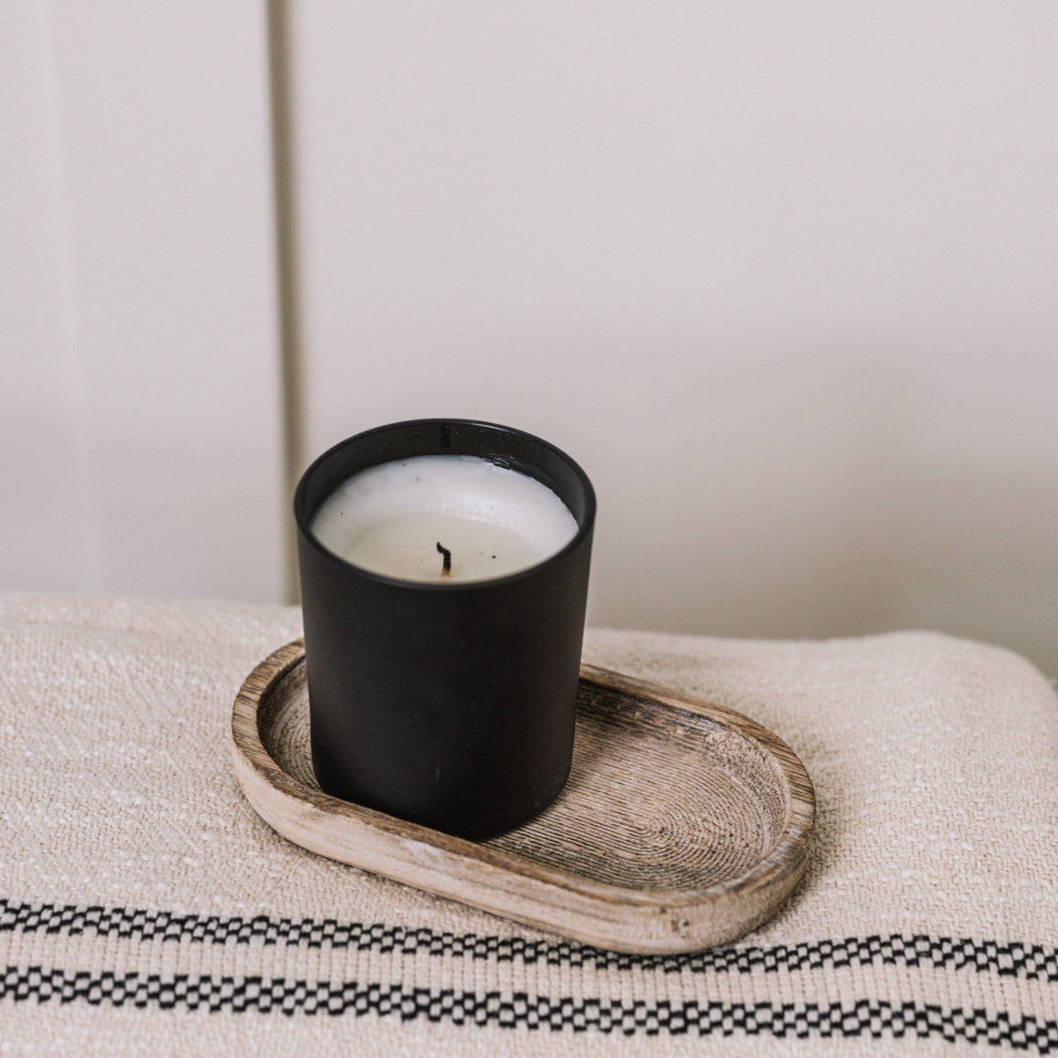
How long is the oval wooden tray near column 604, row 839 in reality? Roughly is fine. 0.16 m.
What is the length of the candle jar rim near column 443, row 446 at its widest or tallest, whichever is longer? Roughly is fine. 0.08 m.
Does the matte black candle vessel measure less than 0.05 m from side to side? No.
